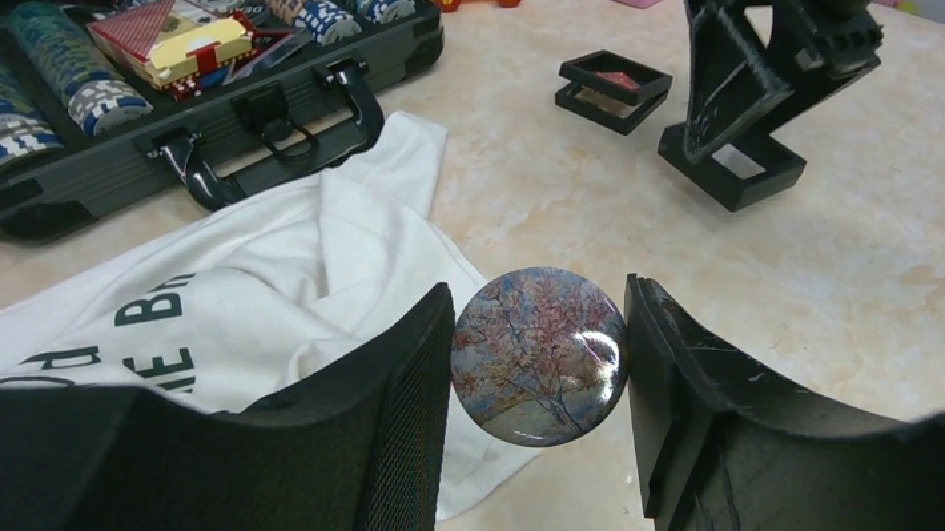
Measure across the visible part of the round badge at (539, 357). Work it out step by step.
True span ≈ 4.2 cm
Opposite edges: (539, 268), (539, 446)
Apparent span = 446 - 268 = 178 px
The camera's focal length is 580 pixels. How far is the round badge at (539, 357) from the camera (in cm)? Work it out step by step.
Depth = focal length * true span / apparent span = 580 * 4.2 / 178 = 13.7 cm
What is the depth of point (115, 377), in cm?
26.4
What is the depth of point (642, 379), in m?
0.12
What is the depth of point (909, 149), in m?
0.45
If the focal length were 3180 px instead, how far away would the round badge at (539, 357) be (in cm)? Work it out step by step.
Depth = focal length * true span / apparent span = 3180 * 4.2 / 178 = 75.0 cm
